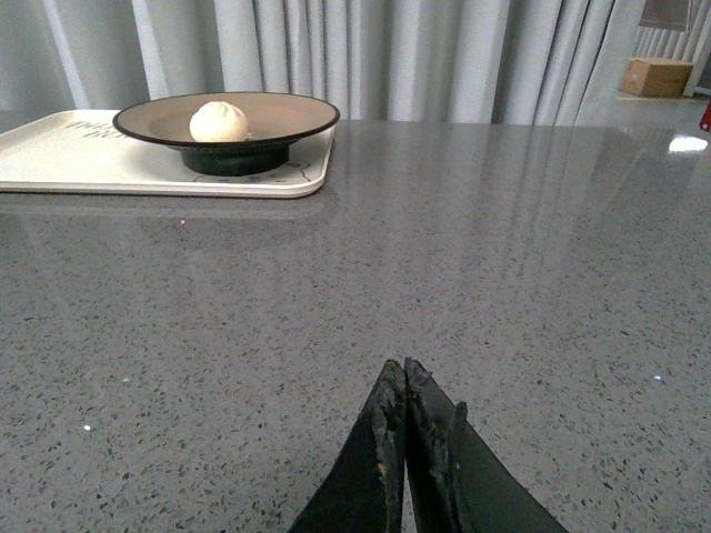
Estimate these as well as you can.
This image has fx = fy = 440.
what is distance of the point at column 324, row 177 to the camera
approximately 42 cm
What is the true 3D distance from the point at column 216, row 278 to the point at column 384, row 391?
approximately 23 cm
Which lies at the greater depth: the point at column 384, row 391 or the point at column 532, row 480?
the point at column 532, row 480
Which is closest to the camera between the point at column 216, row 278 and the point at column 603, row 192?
the point at column 216, row 278
